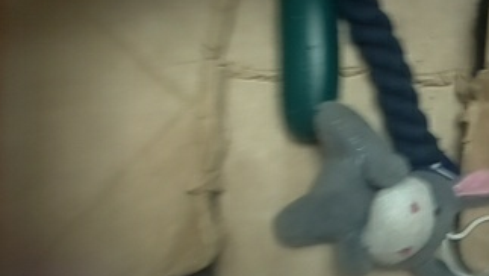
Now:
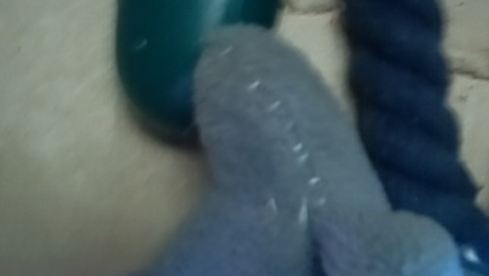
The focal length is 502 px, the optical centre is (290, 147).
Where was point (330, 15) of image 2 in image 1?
[364, 74]
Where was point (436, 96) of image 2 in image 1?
[412, 104]
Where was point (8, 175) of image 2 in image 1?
[250, 166]
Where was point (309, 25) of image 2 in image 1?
[355, 80]
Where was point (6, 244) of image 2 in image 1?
[254, 192]
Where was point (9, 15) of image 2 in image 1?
[237, 106]
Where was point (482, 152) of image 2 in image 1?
[446, 120]
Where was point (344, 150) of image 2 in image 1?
[369, 137]
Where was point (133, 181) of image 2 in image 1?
[296, 161]
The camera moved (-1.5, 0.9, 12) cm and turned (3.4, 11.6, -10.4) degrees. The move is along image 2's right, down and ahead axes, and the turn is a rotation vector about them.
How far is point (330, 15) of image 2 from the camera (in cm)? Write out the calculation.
Same point in image 1: (364, 74)
Lens distortion: small
Without the rotation = (364, 74) rotated by (-3.4, -11.6, 10.4) degrees = (271, 110)
Shift in y = 110 - 15 = 95 px
Pixels from centre = 110 - 147 = -37 px
Depth = (focal length * move down - pixels from centre * move ahead) / shift = (502 * 0.9 - (-37) * 12) / 95 = (451.8 - (-444)) / 95 = 895.8 / 95 = 9.4 cm
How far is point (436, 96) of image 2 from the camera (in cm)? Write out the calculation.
Same point in image 1: (412, 104)
Lens distortion: small
Without the rotation = (412, 104) rotated by (-3.4, -11.6, 10.4) degrees = (311, 148)
Shift in x = 311 - 436 = -125 px
Pixels from centre = 311 - 290 = 21 px
Depth = (focal length * move right - pixels from centre * move ahead) / shift = (502 * (-1.5) - 21 * 12) / (-125) = (-753 - 252) / (-125) = -1005 / (-125) = 8.0 cm
